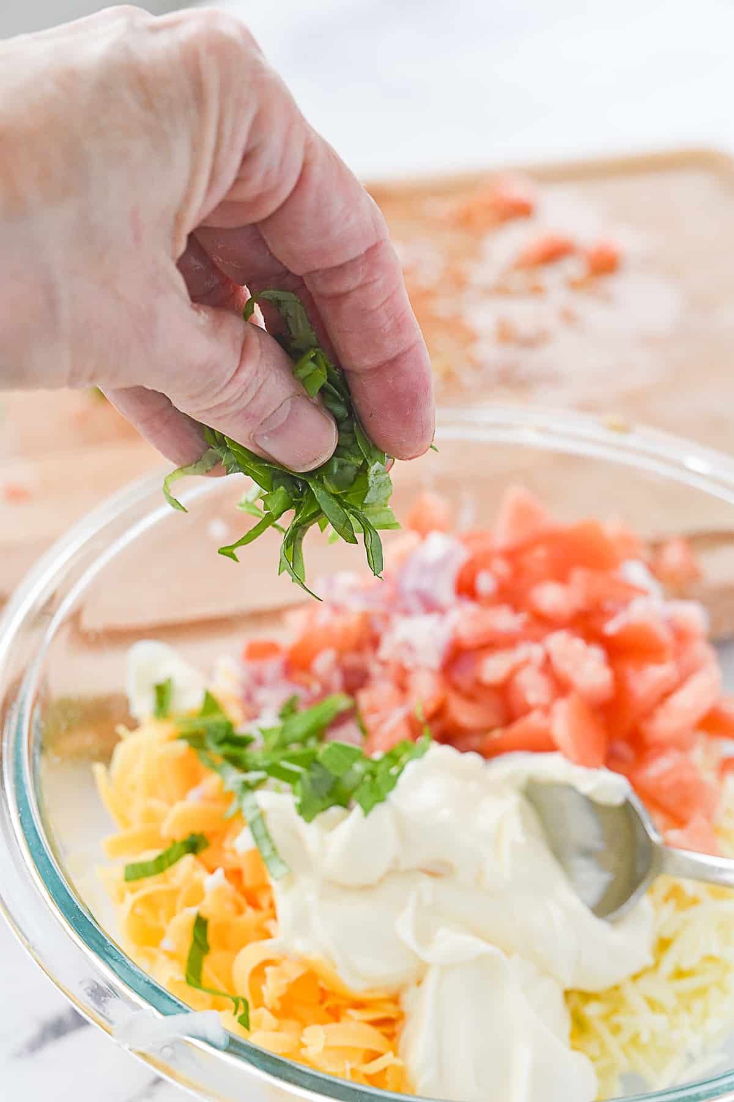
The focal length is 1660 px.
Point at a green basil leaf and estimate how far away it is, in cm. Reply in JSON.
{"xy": [198, 967], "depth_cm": 29.9}
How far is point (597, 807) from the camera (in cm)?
31.9
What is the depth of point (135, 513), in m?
0.362
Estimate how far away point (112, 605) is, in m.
0.358
